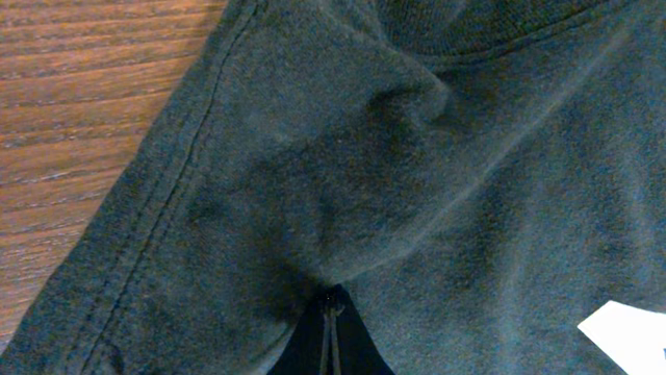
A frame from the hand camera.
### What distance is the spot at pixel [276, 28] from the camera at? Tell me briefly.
Somewhere near 0.087 metres.

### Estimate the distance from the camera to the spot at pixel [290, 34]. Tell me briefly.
That's 0.088 metres.

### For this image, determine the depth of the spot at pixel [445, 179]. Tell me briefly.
Depth: 0.096 metres.

